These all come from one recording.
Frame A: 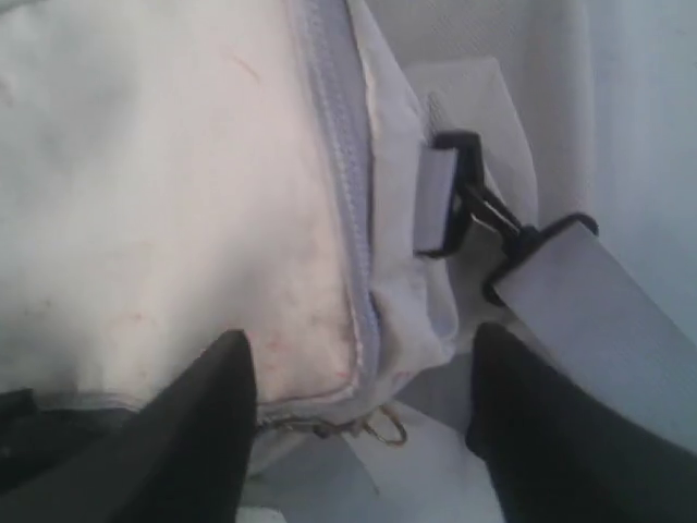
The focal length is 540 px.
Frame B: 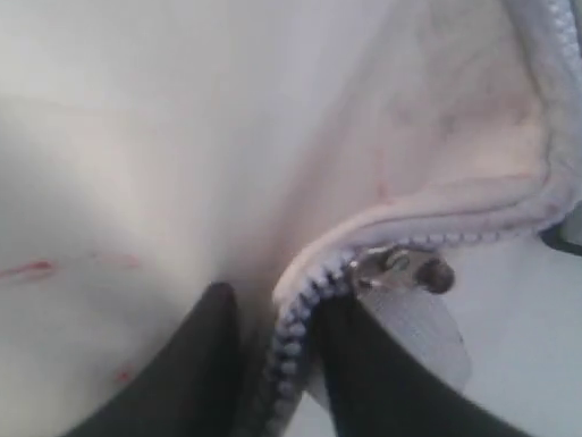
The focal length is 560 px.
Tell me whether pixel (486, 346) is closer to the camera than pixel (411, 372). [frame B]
nope
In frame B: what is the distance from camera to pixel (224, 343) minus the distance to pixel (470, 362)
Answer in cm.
-12.2 centimeters
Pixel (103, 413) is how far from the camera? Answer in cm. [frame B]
7.5 centimeters
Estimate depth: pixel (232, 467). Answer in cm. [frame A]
10.4 centimeters
